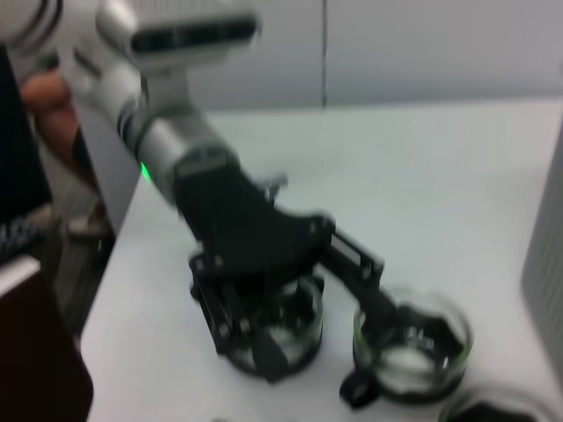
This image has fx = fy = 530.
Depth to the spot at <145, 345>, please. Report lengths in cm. 39.1 cm.
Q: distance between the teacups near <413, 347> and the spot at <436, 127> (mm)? 324 mm.
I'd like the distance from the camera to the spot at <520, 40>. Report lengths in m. 0.696 m.
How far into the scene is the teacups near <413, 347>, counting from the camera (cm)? 36.0 cm.
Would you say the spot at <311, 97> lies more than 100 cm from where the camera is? No.
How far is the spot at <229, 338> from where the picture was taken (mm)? 279 mm.
